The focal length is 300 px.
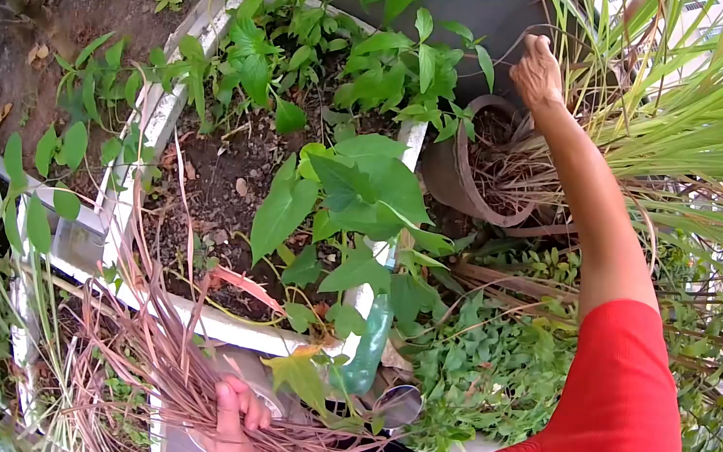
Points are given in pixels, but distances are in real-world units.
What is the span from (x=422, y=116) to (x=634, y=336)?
402mm

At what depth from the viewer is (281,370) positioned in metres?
0.344

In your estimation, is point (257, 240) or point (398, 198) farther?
point (257, 240)

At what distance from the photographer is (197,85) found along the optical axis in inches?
13.23

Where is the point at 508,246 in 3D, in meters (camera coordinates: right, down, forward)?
(0.430, 0.060, 0.806)

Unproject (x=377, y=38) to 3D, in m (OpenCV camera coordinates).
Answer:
(0.014, -0.205, 0.281)

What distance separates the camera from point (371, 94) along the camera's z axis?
0.347m

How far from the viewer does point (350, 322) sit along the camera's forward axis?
36.8 centimetres

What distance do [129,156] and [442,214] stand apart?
2.387ft

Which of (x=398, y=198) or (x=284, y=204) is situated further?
(x=284, y=204)

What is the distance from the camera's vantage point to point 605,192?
209mm

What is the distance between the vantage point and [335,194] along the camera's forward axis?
291 mm

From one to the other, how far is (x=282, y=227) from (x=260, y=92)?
0.441 feet

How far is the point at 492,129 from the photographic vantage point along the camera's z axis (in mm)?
570

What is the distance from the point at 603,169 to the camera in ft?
0.733

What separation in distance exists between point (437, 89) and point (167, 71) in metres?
0.393

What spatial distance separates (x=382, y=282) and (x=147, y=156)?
13.56 inches

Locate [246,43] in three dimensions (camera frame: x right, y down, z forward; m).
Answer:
(-0.104, -0.157, 0.212)

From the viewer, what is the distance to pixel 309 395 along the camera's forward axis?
327 millimetres

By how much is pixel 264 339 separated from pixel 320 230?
0.652 ft
